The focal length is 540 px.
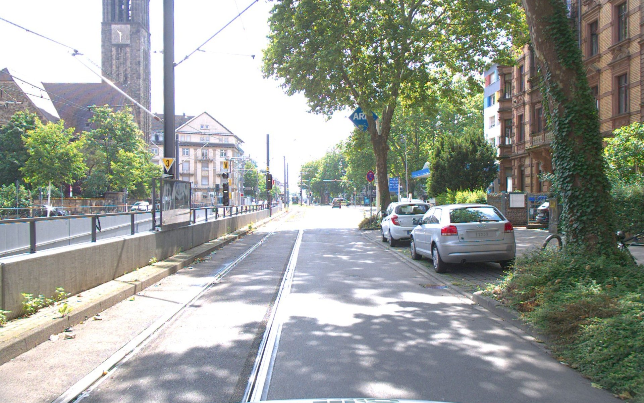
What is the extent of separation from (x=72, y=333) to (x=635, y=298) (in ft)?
19.8

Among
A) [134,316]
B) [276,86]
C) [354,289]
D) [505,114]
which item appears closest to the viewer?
[134,316]

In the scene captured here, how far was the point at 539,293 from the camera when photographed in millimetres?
7031

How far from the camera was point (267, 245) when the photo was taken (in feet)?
62.5

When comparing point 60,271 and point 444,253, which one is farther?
point 444,253

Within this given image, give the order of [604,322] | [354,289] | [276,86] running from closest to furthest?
[604,322]
[354,289]
[276,86]

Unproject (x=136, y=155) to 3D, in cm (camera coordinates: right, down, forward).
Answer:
(-2557, -547, 7256)

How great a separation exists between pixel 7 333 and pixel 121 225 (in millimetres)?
28453

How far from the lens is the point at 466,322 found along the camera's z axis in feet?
22.6

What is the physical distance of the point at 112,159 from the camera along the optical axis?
75.7 meters

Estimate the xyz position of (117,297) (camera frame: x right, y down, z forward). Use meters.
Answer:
(-3.14, 1.41, 8.09)

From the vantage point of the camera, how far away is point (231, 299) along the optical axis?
333 inches

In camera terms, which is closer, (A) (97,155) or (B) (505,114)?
(B) (505,114)

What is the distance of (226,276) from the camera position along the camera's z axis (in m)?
11.0

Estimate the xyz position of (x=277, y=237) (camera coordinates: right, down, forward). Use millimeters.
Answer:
(-2116, 1591, 22852)

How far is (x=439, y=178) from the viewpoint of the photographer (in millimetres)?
41415

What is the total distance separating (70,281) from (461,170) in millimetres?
34497

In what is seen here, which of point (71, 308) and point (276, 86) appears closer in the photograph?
point (71, 308)

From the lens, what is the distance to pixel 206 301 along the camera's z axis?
8368 mm

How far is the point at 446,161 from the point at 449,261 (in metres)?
29.4

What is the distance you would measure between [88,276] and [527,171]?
3635cm

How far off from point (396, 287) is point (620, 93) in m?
24.5

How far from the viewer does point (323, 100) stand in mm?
32156
